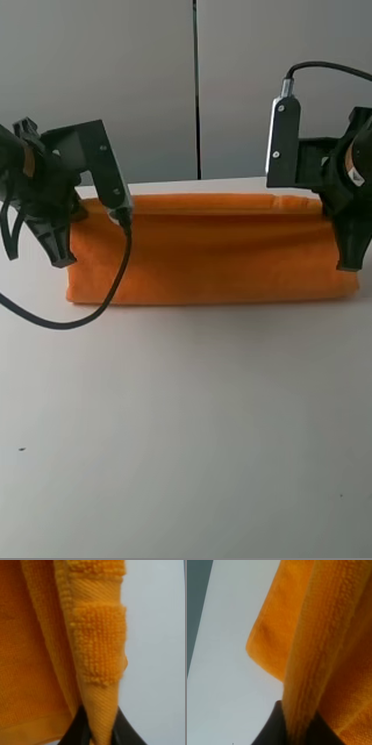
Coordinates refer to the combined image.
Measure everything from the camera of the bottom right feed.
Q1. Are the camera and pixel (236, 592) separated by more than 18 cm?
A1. Yep

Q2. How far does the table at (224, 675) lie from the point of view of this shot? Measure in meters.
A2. Around 0.287 m

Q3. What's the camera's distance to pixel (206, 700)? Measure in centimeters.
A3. Around 30.6 cm

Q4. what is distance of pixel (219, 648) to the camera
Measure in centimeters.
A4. Around 29.2 cm

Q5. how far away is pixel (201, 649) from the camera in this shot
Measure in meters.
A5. Around 0.311 m

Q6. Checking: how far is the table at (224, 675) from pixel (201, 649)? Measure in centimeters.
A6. Around 5.3 cm

